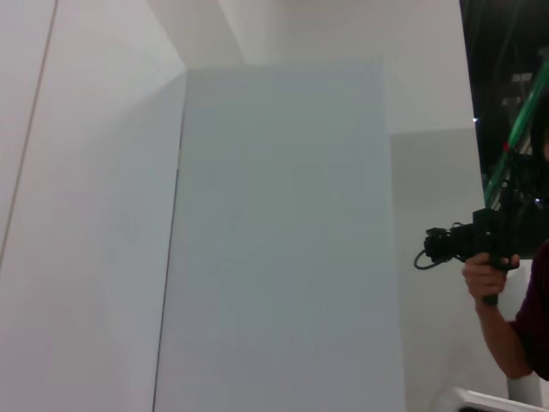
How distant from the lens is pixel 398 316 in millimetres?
837

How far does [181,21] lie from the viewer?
1123 millimetres

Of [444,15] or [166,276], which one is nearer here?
[166,276]

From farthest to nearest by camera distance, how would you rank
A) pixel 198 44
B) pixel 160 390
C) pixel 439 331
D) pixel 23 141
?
1. pixel 439 331
2. pixel 198 44
3. pixel 160 390
4. pixel 23 141

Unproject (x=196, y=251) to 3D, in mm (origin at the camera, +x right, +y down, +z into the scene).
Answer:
(-128, 75, 915)

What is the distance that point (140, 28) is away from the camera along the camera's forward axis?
2.851 ft

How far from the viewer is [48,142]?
60.9cm

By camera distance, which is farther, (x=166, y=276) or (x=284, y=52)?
(x=284, y=52)

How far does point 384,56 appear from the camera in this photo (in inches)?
91.41

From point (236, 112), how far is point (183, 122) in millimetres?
106

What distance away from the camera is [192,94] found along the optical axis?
41.04 inches

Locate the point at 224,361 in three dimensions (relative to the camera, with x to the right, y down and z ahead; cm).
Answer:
(-7.1, 24.5, 83.8)

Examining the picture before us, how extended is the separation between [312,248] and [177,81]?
0.417 meters

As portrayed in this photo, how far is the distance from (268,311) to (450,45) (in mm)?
1815

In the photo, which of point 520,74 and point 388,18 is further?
point 520,74

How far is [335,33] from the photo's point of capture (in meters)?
2.437

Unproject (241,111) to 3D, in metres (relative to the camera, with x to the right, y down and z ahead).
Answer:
(-0.053, -0.190, 1.016)

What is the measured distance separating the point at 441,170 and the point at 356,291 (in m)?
1.331

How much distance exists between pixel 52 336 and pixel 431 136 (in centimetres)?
181.9

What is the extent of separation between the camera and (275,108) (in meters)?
1.009

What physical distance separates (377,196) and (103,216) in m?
0.465

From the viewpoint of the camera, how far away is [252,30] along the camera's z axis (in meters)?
1.842

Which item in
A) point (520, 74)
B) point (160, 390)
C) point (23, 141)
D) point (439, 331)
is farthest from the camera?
point (520, 74)
